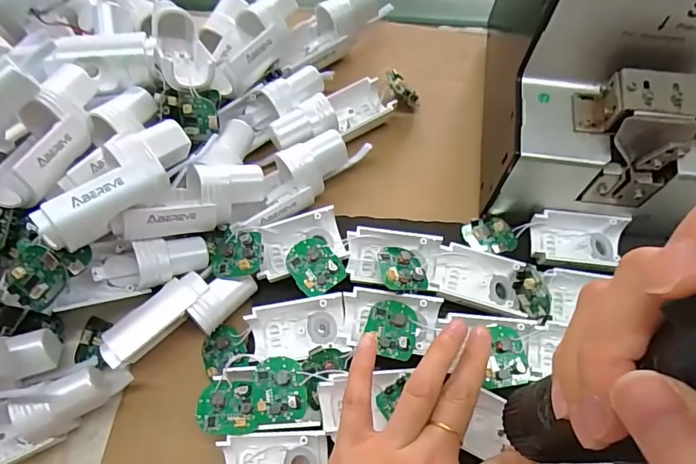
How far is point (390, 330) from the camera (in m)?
0.277
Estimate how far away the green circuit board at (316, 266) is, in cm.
29.4
